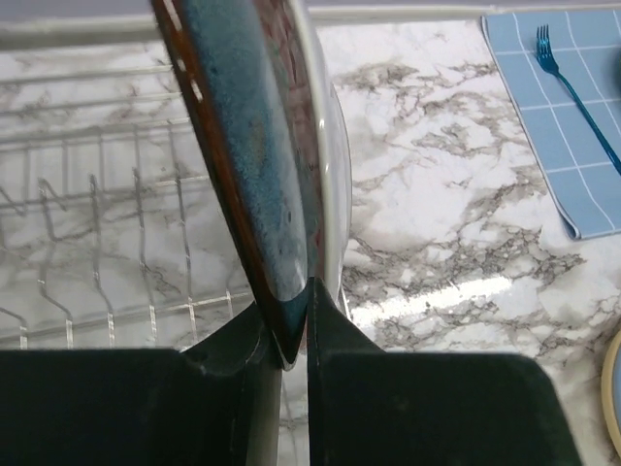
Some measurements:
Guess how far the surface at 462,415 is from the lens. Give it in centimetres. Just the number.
3.1

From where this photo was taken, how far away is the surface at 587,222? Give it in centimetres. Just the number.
40.6

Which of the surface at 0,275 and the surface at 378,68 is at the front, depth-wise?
surface at 0,275

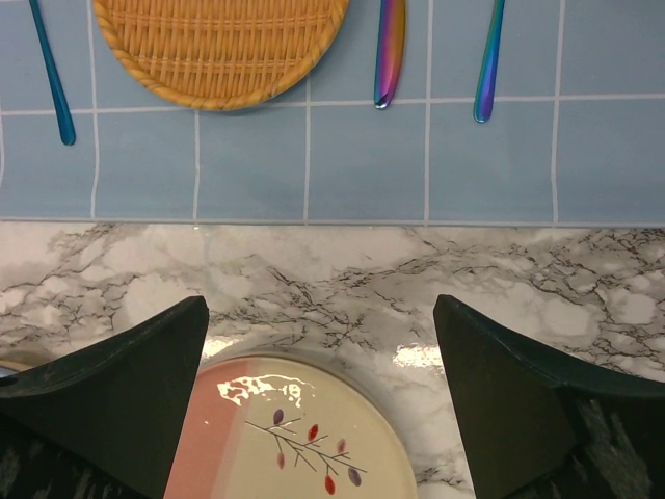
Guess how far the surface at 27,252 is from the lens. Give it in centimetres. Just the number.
32.7

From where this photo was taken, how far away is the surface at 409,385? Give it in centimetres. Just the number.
29.7

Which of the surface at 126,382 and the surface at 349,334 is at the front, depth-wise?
surface at 126,382

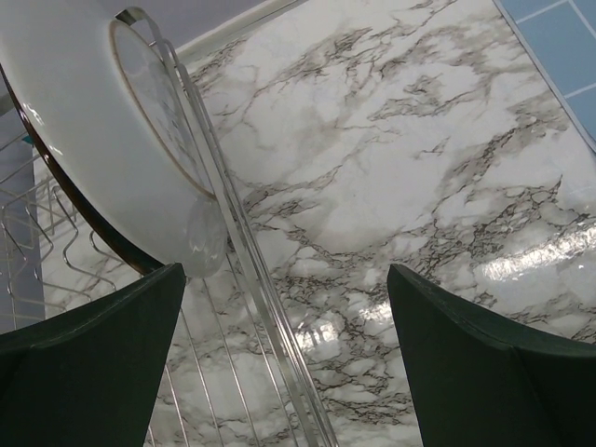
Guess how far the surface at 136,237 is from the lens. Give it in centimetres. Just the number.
18.0

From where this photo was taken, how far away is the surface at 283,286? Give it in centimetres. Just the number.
32.7

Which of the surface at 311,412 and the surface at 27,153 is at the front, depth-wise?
surface at 311,412

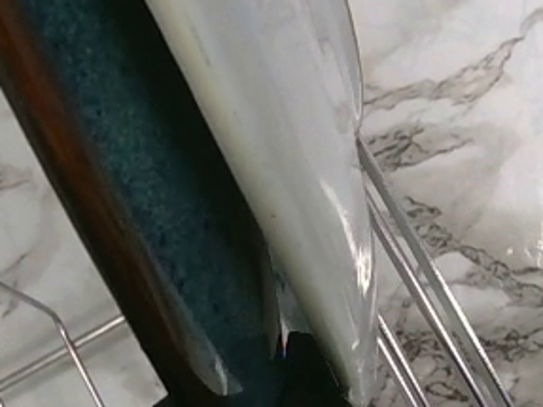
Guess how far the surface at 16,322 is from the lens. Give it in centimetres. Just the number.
27.0

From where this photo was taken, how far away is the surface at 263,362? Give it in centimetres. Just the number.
10.9

